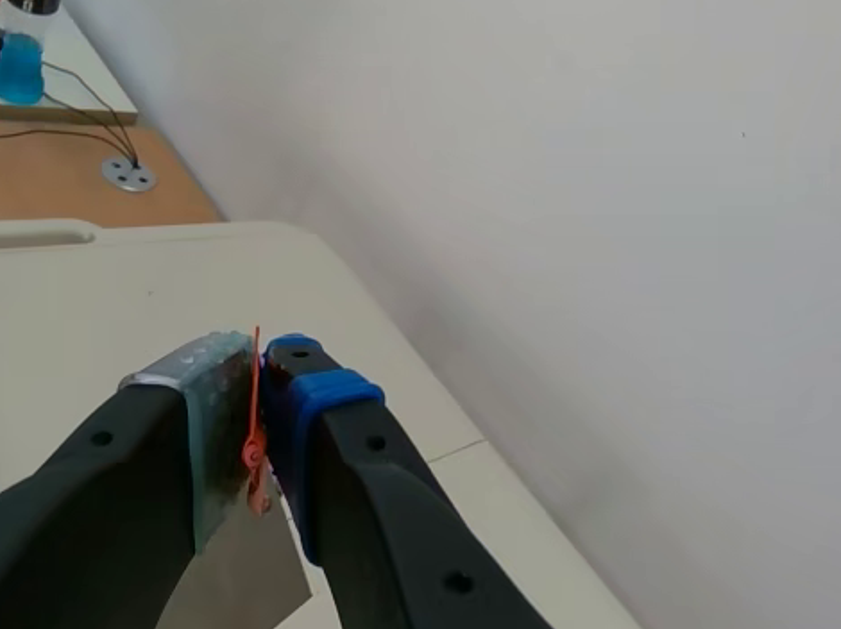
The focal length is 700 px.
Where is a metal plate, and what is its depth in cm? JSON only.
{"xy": [135, 179], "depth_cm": 95.9}
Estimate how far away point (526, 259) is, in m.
0.658
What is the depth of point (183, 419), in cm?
10.0
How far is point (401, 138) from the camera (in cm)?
74.0
